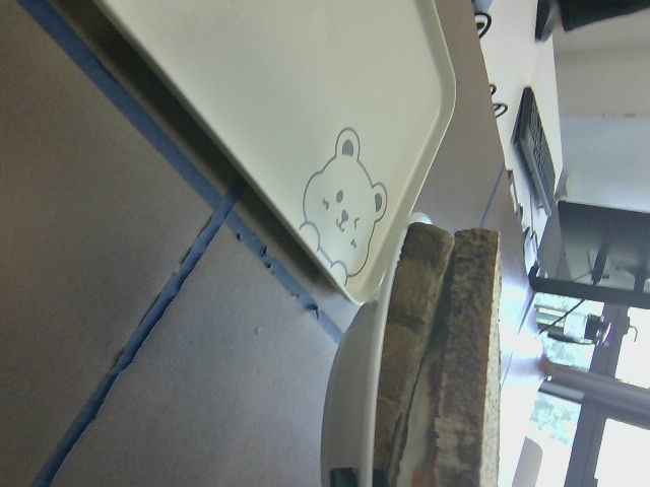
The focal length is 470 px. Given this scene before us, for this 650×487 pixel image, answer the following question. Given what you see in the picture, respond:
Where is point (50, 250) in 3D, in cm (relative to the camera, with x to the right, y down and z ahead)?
(-12.0, 0.2, 20.5)

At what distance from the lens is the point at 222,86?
26.7cm

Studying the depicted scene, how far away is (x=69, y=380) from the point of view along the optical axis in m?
0.22

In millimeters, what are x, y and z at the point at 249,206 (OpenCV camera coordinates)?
(-48, -25, 299)

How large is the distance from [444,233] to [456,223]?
42.5 centimetres

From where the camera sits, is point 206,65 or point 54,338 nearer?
point 54,338

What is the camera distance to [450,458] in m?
0.14

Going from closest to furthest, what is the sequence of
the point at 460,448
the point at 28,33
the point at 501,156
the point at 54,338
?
the point at 460,448 < the point at 28,33 < the point at 54,338 < the point at 501,156

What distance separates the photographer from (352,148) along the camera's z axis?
382mm

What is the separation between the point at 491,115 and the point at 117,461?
0.59 m

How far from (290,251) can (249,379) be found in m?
0.09

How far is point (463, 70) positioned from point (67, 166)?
0.46 metres

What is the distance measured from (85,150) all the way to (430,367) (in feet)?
0.57

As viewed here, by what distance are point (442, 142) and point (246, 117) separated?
0.30 meters

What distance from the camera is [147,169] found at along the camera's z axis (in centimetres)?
23.8

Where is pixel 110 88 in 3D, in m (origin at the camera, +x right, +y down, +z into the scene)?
(-0.099, -0.072, 0.217)

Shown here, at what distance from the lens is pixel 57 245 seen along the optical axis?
0.681ft

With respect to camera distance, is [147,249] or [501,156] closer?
[147,249]

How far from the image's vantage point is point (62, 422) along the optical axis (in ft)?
0.72

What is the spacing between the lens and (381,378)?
159 mm

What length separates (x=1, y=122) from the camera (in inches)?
7.24

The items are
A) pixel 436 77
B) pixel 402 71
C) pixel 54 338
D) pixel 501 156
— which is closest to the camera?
pixel 54 338

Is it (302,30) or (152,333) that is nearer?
(152,333)
